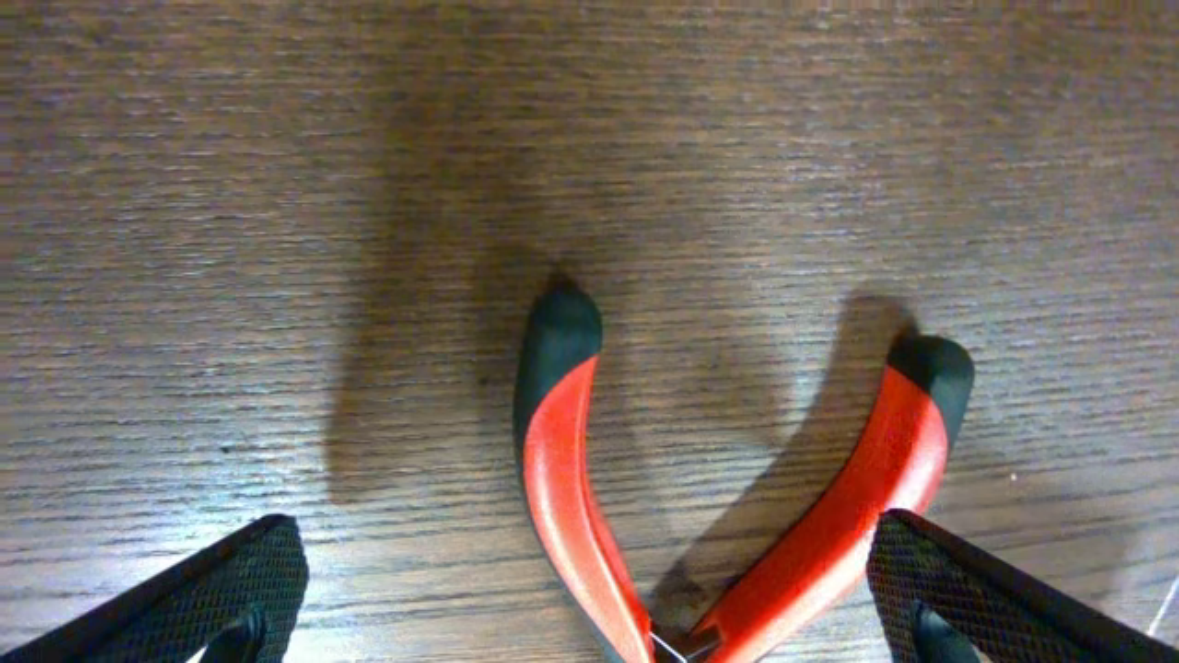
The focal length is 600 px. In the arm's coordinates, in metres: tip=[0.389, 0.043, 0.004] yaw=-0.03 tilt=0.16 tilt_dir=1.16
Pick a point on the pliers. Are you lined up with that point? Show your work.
Pliers: pixel (573, 459)
Spot straight below the gripper: (584, 535)
Error right in the picture: about -0.002 m
Error up in the picture: about 0.014 m
Picture right, in the arm's axes = (cos(yaw), sin(yaw)) = (cos(-0.03), sin(-0.03)) = (1.000, -0.030)
Picture up, in the arm's axes = (-sin(yaw), cos(yaw)) = (0.030, 1.000)
Move = error right * picture right + error up * picture up = -0.002 * (1.000, -0.030) + 0.014 * (0.030, 1.000) = (-0.002, 0.014) m
New position = tip + move = (0.389, 0.043) + (-0.002, 0.014) = (0.387, 0.057) m
Distance to move = sqrt((-0.002)^2 + 0.014^2) = 0.014 m
Lined up (within 0.02 m)? 0.014 < 0.02, so yes
